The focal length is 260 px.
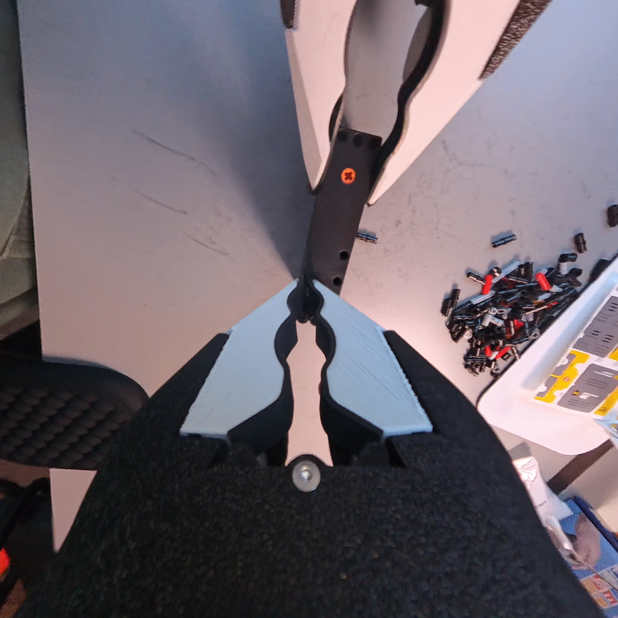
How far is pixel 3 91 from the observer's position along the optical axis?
6.09 inches

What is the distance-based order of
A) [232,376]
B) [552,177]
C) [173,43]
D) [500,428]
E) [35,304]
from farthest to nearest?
[500,428]
[35,304]
[552,177]
[173,43]
[232,376]

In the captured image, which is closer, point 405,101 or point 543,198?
point 405,101

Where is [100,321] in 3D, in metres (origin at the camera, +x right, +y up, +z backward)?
(-0.182, -0.011, -0.226)

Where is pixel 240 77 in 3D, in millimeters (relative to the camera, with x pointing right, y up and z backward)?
(-42, 143, -160)

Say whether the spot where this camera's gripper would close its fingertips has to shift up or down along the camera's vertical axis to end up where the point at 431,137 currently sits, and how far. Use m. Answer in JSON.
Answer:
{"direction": "up", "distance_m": 0.061}

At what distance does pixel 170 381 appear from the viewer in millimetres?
76

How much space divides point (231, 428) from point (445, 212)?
0.21 m

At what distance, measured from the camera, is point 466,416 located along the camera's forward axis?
6.8 centimetres

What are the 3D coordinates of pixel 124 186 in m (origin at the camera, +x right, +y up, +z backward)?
(-0.131, 0.087, -0.184)

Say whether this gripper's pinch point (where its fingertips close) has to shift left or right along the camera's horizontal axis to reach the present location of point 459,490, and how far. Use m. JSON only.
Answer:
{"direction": "right", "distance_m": 0.031}

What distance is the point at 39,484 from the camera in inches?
29.87

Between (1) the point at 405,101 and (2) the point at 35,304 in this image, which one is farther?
(2) the point at 35,304

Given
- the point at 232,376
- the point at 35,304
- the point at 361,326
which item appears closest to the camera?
the point at 232,376

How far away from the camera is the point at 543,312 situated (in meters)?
0.22

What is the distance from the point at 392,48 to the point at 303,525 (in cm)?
22.9

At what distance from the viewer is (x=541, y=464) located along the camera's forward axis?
1.027 feet

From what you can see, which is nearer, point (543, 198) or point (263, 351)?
point (263, 351)

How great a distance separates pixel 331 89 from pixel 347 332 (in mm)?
95

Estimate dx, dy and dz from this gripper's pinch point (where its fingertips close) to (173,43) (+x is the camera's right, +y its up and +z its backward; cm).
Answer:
(-8.1, 14.3, -0.1)

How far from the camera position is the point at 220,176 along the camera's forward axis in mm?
183

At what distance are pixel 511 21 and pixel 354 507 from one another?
0.484 feet

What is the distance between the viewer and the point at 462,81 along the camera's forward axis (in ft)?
0.32

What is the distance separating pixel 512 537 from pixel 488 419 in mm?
288

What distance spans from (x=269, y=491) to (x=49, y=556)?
1270 millimetres

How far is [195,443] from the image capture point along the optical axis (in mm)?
61

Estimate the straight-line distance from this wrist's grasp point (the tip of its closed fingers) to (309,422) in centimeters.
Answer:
18.7
